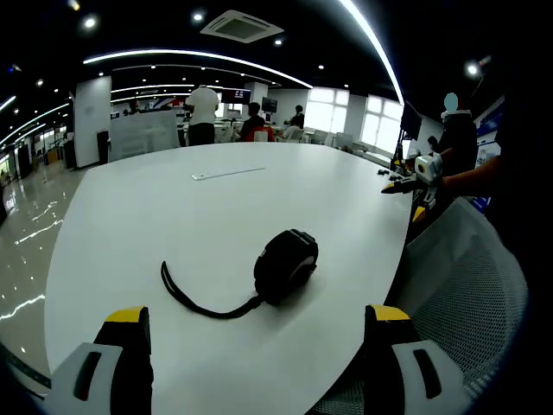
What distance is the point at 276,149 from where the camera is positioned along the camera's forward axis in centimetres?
114.9

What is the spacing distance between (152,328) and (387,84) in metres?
6.16

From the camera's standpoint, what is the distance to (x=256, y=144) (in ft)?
3.94

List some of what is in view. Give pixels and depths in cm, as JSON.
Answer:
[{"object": "tape measure", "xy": [287, 264], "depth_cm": 19.7}]

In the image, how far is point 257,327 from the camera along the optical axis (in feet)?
0.64

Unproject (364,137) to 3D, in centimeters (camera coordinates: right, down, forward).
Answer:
(312.1, -257.2, 484.4)

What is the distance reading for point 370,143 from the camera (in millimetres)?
4739

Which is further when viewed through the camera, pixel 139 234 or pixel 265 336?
pixel 139 234

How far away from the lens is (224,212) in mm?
407

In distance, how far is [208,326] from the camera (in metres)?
0.18

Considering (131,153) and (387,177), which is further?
(387,177)

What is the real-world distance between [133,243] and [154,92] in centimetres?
796.6

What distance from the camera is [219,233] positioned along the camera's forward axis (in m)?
0.34

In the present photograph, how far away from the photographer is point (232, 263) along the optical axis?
281mm

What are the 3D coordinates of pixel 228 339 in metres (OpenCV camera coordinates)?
(-0.044, 0.139, 0.175)

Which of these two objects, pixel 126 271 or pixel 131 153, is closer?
pixel 126 271

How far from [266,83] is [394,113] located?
497.9 centimetres

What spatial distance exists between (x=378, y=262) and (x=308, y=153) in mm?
1018
